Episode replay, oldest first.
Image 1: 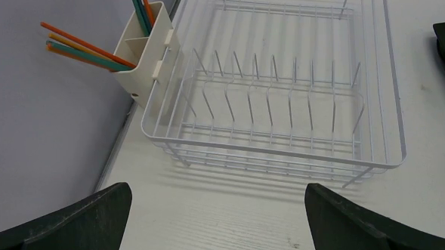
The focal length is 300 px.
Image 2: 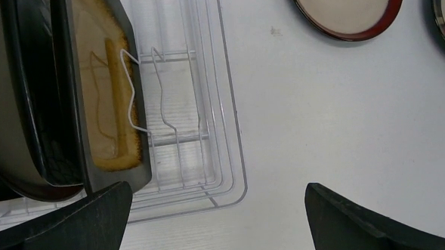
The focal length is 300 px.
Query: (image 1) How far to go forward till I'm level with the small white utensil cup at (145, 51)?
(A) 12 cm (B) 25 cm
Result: B
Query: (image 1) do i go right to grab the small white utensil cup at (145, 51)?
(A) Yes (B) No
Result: B
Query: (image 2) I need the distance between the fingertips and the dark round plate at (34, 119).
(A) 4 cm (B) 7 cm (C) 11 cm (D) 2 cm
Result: C
